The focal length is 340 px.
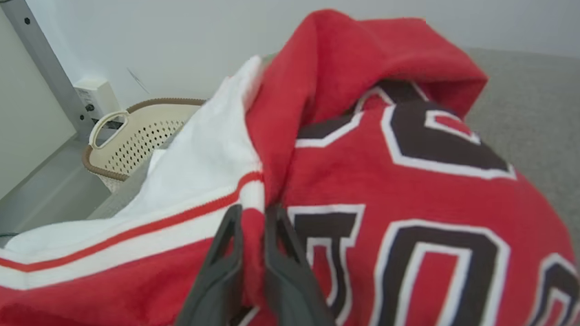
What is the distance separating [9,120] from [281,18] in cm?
51.8

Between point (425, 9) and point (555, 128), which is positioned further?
point (425, 9)

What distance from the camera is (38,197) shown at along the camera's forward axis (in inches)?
25.45

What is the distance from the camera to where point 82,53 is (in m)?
0.666

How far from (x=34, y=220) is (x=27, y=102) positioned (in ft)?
0.792

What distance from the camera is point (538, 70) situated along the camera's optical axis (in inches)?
8.93

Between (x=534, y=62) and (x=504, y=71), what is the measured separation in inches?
0.98

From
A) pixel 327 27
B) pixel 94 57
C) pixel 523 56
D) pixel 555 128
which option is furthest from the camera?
pixel 94 57

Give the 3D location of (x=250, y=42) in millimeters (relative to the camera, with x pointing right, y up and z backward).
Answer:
(-62, 181, -527)

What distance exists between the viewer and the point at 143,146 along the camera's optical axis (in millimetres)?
666

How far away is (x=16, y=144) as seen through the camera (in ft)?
1.894

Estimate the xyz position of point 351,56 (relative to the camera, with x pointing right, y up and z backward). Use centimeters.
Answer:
(2.3, 4.0, -13.6)

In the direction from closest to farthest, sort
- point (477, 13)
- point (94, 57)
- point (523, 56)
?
point (523, 56) < point (477, 13) < point (94, 57)

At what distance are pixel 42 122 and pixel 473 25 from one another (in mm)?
728

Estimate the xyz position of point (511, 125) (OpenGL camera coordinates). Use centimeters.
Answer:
(10.9, 1.8, -17.9)

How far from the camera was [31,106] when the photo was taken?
0.599m

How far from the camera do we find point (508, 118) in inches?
7.23

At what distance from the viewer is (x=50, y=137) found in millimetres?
640

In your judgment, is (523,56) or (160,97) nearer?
(523,56)

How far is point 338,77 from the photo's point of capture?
13.6 cm

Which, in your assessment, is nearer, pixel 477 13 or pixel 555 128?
pixel 555 128

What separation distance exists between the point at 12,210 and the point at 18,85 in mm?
250

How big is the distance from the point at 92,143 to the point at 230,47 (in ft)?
0.979
